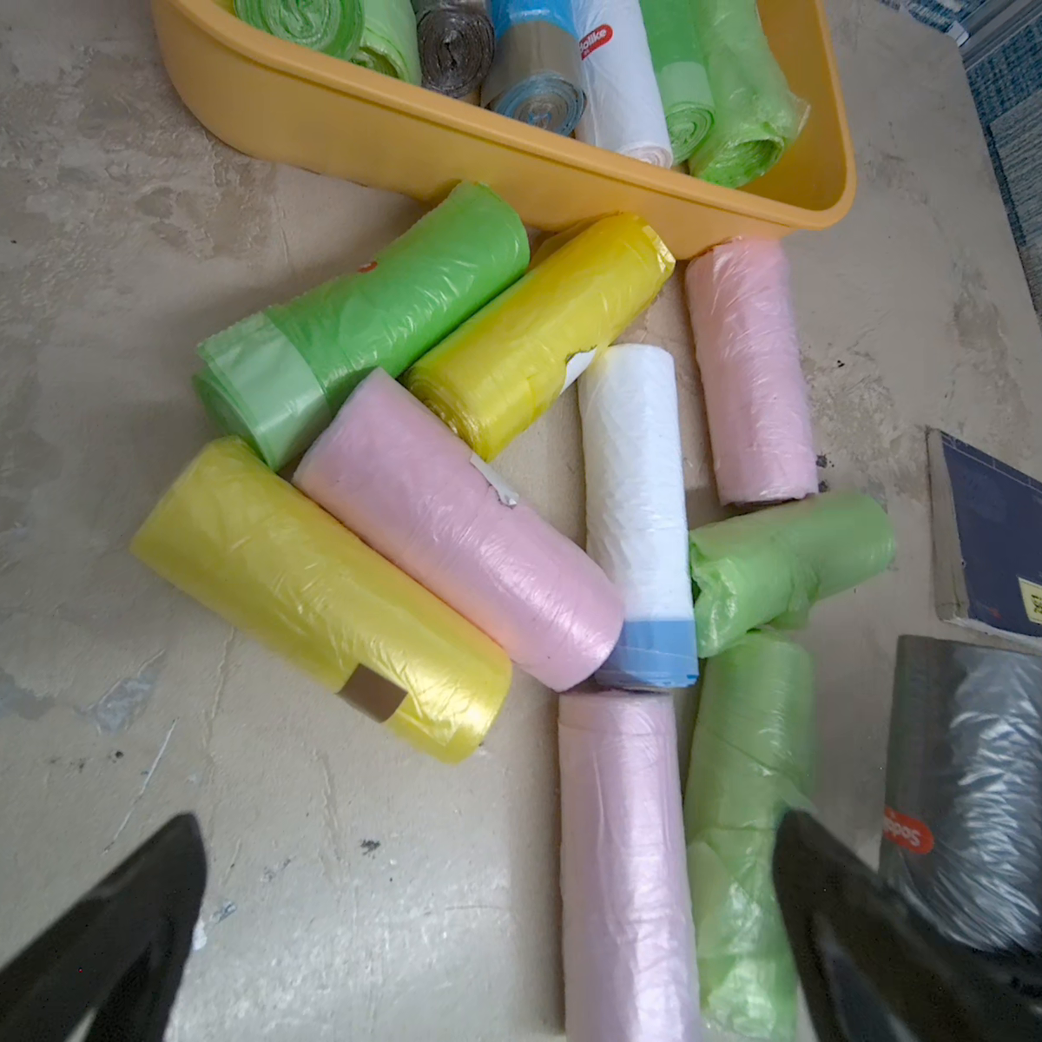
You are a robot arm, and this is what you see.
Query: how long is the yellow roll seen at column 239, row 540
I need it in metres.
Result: around 0.125m
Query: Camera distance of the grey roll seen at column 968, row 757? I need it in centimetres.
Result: around 20.0cm
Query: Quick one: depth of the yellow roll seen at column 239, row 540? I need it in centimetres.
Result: around 17.7cm
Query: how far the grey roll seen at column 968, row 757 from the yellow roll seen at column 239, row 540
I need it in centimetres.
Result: around 25.3cm
